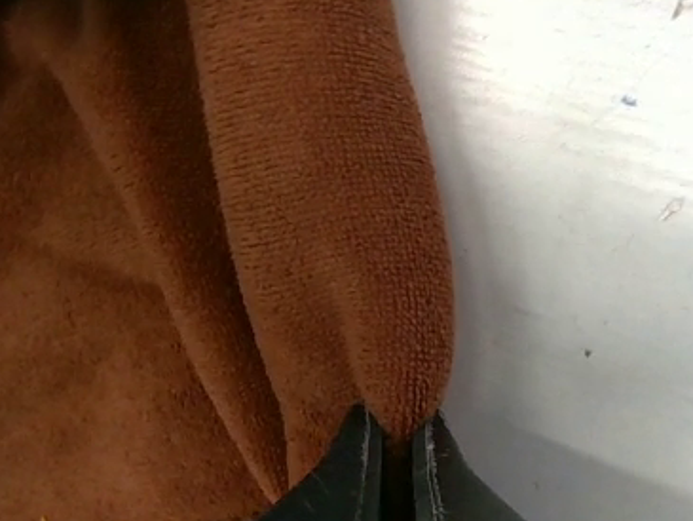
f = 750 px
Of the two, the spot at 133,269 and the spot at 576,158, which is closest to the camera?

spot at 576,158

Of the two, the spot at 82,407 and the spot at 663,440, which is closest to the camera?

spot at 663,440

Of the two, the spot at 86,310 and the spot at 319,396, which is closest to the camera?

spot at 319,396

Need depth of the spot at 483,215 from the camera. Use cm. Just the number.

15.2

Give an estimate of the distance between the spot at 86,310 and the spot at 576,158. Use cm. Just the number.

11.7

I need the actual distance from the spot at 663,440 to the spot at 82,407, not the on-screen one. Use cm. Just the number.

13.5

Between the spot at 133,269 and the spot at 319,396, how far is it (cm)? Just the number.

5.9

